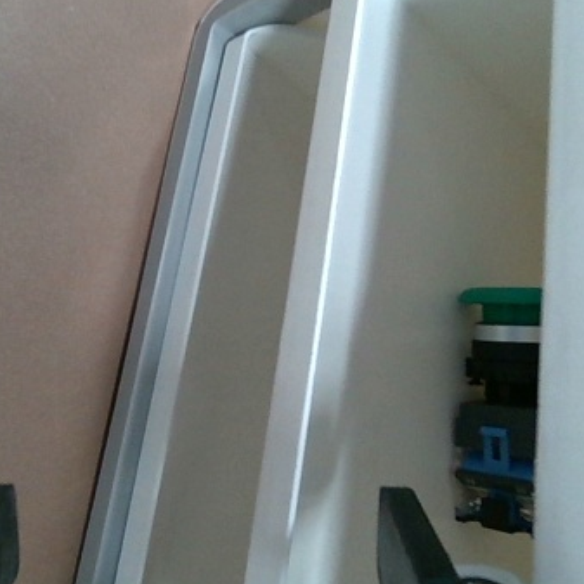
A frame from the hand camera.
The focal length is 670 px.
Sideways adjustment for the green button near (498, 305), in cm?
right 9.5 cm
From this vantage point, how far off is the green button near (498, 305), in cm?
22.1 cm
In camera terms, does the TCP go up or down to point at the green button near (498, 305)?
up
